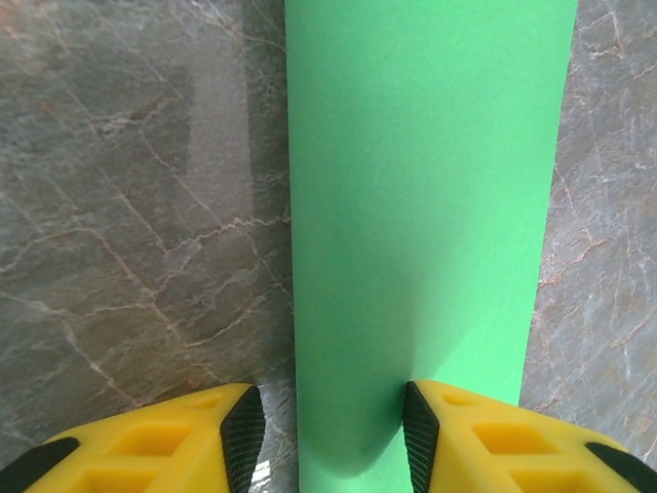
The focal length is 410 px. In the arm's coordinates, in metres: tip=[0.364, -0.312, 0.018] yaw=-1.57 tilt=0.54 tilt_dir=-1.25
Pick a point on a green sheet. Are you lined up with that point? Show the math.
Green sheet: pixel (425, 102)
Spot straight below the gripper: (328, 397)
Error right in the picture ≈ 0.024 m
Error up in the picture ≈ 0.064 m
Picture right, in the arm's axes = (cos(yaw), sin(yaw)) = (cos(-1.57), sin(-1.57)) = (0.001, -1.000)
Picture up, in the arm's axes = (-sin(yaw), cos(yaw)) = (1.000, 0.001)
Move = error right * picture right + error up * picture up = 0.024 * (0.001, -1.000) + 0.064 * (1.000, 0.001) = (0.064, -0.024) m
Target = tip + move = (0.364, -0.312) + (0.064, -0.024) = (0.428, -0.336) m
Distance to move = sqrt(0.064^2 + (-0.024)^2) = 0.068 m
Lined up (within 0.02 m)? 0.068 >= 0.02, so no
